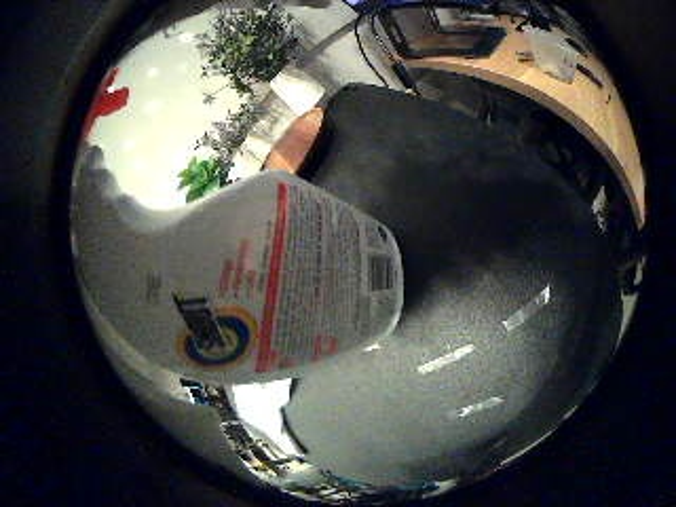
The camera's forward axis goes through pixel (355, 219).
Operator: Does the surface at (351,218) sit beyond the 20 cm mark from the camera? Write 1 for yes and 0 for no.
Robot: 0
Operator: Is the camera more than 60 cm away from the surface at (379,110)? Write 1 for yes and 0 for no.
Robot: 0
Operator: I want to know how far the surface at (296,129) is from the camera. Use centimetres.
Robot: ~35.8 cm
